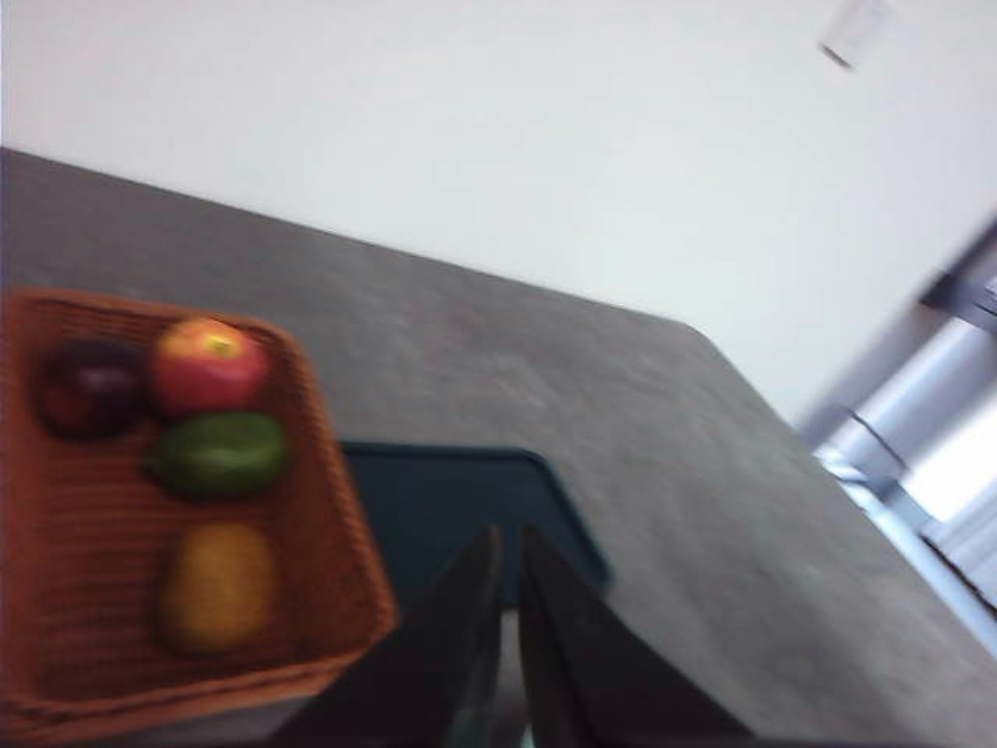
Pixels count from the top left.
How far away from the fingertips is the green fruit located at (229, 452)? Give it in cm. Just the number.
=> 35.6
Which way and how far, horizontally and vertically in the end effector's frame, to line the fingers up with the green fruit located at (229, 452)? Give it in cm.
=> 17.3 to the left, 12.5 down
